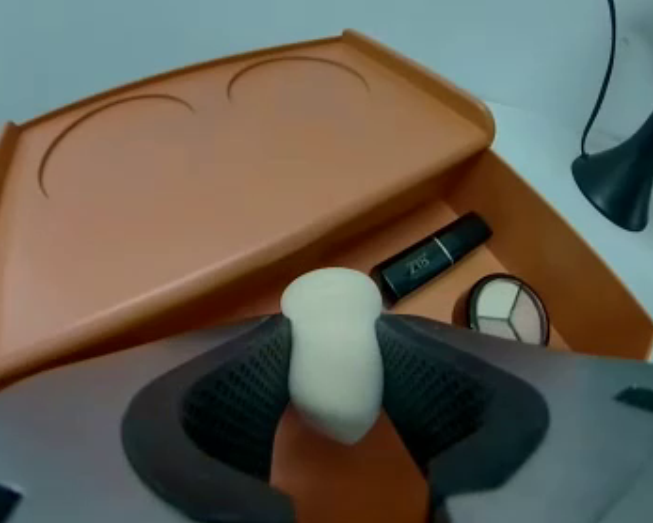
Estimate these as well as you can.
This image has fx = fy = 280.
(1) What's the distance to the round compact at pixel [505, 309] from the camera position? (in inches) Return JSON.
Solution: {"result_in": 5.4}
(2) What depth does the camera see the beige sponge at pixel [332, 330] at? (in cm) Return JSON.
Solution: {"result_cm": 10.5}
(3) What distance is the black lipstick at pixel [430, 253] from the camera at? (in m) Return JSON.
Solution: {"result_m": 0.145}
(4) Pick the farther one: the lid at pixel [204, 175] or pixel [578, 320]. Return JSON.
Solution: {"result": "pixel [578, 320]"}
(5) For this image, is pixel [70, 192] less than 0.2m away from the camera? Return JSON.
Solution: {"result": true}
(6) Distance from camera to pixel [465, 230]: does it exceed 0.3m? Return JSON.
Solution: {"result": false}
